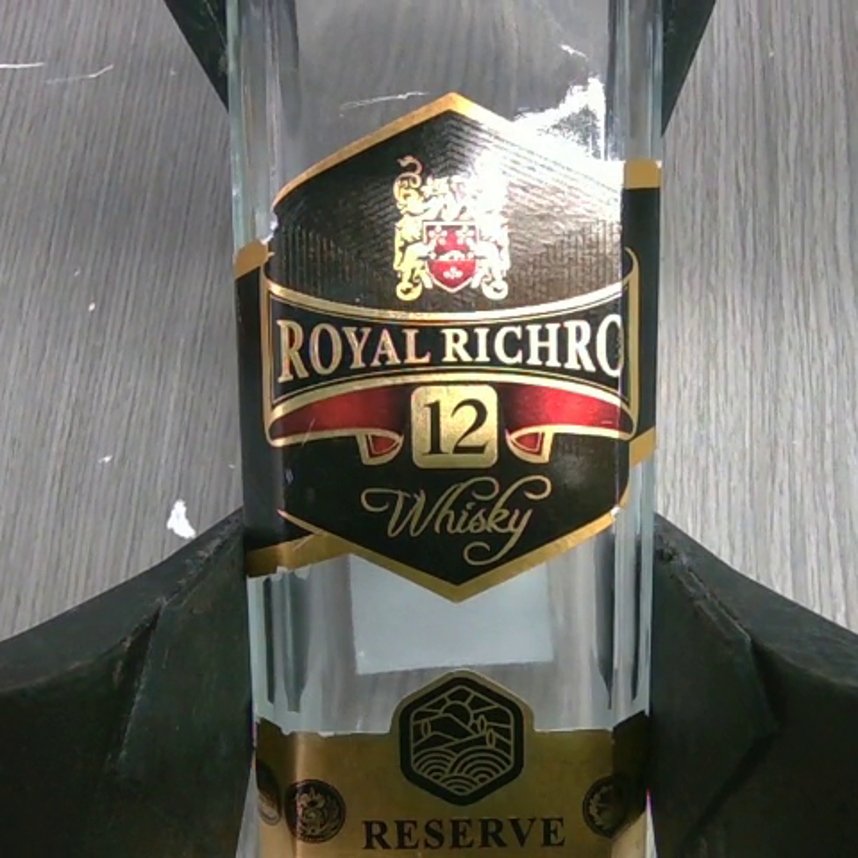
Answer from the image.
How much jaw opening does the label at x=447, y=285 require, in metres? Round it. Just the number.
0.06

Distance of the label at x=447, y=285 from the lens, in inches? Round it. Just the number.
4

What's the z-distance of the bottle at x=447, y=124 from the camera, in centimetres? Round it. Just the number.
11

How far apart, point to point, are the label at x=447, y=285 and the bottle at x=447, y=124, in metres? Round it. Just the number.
0.02

